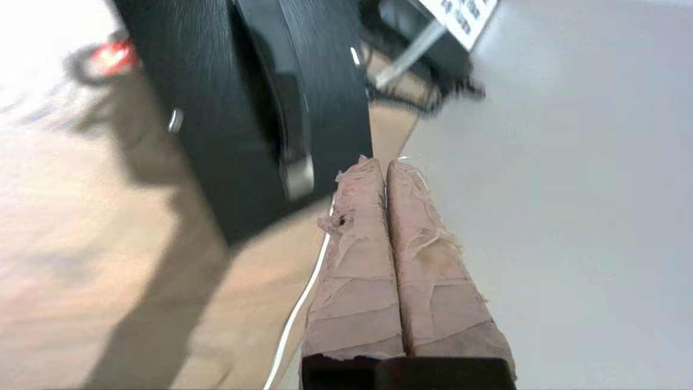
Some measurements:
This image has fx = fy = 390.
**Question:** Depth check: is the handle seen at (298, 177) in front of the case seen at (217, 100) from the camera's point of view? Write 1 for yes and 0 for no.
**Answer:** 0

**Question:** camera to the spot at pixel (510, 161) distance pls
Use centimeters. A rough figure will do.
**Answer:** It's 49 centimeters away.

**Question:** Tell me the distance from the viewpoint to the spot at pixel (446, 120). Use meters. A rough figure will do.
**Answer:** 0.58 meters.

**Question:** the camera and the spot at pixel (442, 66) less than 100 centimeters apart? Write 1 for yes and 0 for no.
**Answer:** 1

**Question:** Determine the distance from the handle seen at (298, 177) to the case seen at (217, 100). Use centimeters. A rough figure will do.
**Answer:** Around 10 centimeters, point to point.

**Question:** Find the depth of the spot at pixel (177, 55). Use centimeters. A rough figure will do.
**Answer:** I'd estimate 26 centimeters.

